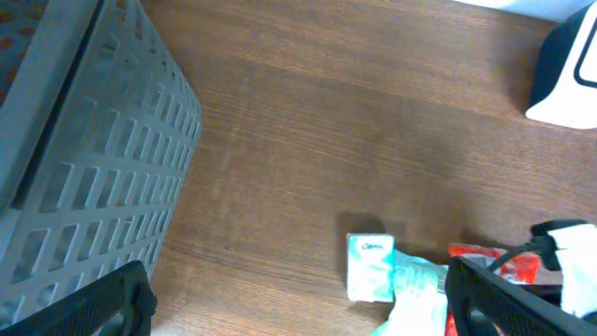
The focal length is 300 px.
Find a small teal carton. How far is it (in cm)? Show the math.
Location: (371, 269)
Edge pixels: (371, 233), (371, 301)
Span in the image = 301 − 233 = 68 px
Actual span ≈ 7.8 cm
Depth = focal length × actual span ÷ span in the image = 300 × 7.8 ÷ 68 = 34.4 cm
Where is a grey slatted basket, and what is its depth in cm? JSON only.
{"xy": [84, 168], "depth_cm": 18.1}
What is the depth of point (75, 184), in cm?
17.7
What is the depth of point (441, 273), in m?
0.33
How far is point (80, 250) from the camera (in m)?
0.20
